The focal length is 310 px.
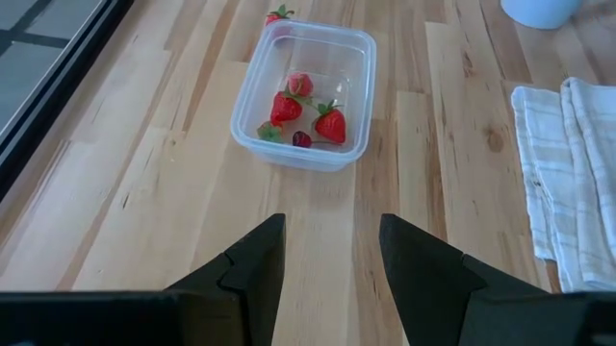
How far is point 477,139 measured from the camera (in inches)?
13.28

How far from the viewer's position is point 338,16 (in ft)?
1.391

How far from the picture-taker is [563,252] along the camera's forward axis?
274 mm

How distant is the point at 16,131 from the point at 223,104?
0.193 metres

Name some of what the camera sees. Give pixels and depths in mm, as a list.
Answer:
- tupperware (356,58): 372 mm

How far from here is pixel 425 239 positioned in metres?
0.083

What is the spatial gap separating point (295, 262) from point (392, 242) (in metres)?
0.183

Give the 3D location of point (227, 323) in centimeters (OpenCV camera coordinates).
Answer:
(-1.3, 2.4, 5.1)

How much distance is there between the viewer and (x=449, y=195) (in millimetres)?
304

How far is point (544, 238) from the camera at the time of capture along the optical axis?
0.284 metres

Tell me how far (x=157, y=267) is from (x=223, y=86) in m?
0.202

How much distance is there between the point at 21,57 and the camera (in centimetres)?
136.2

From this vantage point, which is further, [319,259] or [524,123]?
[524,123]

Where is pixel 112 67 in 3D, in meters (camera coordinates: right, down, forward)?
(-0.227, -0.124, 0.353)

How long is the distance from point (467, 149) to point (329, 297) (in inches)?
8.35

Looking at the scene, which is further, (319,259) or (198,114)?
(198,114)

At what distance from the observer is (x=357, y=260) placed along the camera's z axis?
269 millimetres

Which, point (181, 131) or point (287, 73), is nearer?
point (181, 131)
